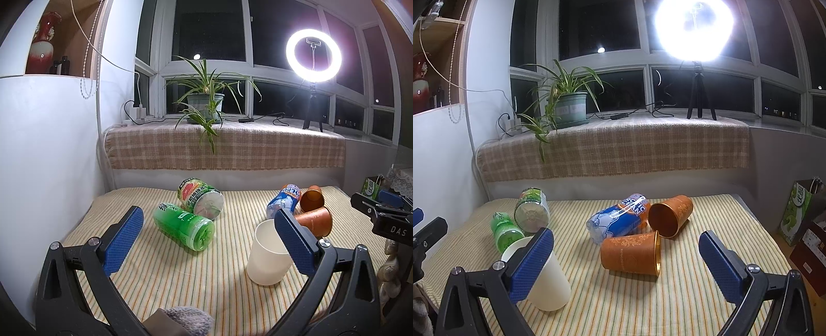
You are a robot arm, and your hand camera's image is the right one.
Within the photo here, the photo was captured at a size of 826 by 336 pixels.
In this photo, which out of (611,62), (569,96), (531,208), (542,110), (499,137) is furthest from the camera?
(542,110)

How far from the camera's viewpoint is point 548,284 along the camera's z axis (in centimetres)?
16.4

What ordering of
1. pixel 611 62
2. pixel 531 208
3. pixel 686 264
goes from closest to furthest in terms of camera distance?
1. pixel 686 264
2. pixel 531 208
3. pixel 611 62

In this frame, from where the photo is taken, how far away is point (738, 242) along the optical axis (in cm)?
25.8

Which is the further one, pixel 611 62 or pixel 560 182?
pixel 611 62

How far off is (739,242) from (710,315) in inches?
6.62

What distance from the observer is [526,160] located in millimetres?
487

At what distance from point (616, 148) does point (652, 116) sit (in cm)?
21.6

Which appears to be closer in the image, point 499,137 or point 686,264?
point 686,264

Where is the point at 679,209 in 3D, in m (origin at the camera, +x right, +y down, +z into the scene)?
(0.112, 0.077, 0.303)

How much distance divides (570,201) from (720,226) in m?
0.39

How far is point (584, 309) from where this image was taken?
0.599 feet

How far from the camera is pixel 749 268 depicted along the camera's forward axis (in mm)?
56

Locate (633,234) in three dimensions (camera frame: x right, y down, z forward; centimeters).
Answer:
(2.7, 13.0, 32.5)

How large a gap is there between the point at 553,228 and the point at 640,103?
991mm

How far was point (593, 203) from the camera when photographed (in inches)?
18.01

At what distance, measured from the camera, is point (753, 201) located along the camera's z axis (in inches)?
18.48

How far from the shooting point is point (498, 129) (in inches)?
25.06

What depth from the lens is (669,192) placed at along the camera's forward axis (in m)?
0.48

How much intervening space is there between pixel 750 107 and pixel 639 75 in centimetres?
87.2

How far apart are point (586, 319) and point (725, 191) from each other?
49.5cm

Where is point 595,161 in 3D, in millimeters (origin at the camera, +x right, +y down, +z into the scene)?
(-65, -18, 468)

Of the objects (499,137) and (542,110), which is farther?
(542,110)
